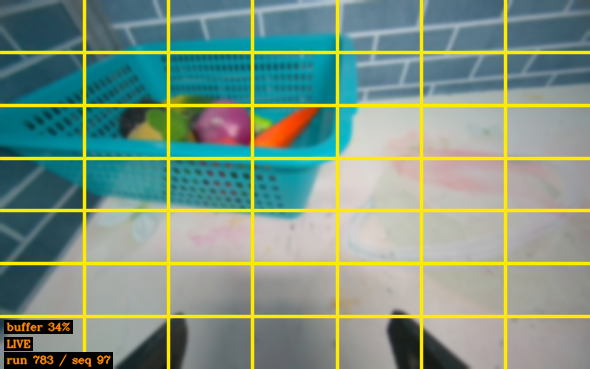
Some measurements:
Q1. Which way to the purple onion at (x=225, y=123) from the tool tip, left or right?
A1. left

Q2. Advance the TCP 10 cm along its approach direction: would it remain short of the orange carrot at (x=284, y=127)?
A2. yes

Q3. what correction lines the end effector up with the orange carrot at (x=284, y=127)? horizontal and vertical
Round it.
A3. left 0 cm; up 4 cm

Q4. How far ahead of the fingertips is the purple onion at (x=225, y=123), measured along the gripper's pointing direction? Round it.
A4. around 21 cm

